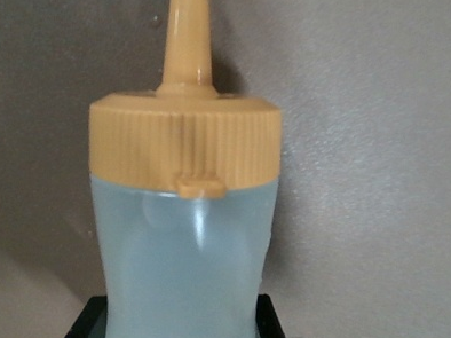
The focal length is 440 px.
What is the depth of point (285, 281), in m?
0.17
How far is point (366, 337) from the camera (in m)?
0.18
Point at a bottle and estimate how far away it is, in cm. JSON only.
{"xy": [186, 156], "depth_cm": 11.3}
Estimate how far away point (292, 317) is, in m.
0.17
